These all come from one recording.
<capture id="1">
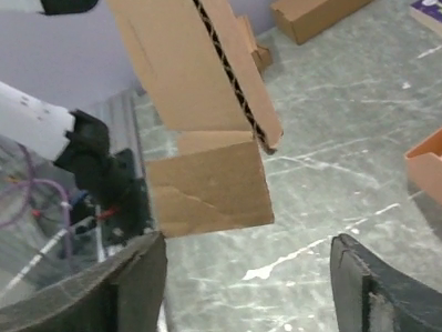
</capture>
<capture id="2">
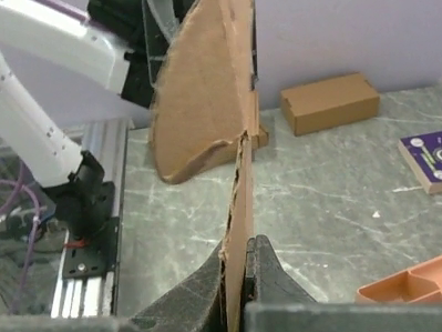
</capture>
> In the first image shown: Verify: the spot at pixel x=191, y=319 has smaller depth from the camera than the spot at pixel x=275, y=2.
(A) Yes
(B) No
(A)
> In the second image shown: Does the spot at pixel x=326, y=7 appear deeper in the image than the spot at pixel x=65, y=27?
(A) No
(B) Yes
(B)
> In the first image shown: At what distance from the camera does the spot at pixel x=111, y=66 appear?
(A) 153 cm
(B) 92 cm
(B)
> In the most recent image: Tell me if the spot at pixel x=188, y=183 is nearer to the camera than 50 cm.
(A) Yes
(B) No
(B)
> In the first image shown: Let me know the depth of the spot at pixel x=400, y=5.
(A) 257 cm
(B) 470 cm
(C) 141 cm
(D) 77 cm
(D)
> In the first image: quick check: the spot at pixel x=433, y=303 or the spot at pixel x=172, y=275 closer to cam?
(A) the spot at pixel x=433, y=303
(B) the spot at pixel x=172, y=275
(A)
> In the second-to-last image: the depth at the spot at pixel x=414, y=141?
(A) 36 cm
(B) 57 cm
(B)
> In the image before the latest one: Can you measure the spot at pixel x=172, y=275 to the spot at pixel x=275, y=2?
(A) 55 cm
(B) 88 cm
(A)
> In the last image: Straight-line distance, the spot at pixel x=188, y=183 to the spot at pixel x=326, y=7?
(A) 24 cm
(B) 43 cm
(B)
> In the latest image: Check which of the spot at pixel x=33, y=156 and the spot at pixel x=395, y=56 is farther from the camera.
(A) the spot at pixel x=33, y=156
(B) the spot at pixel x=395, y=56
(B)
